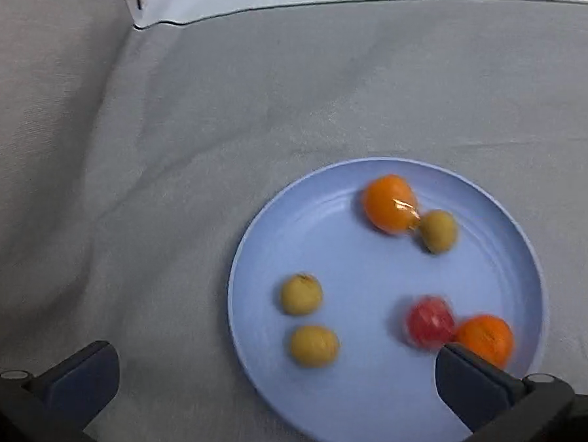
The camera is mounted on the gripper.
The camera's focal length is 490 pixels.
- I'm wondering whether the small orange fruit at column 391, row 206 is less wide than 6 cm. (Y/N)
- Y
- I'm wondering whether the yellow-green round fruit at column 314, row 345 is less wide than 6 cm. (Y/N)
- Y
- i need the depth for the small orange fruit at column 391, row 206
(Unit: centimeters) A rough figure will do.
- 31 cm
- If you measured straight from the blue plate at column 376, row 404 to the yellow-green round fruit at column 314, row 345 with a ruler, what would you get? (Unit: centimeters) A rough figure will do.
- 5 cm
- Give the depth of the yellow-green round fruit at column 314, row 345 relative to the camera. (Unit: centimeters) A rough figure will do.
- 27 cm
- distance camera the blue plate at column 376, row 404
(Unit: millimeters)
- 270 mm
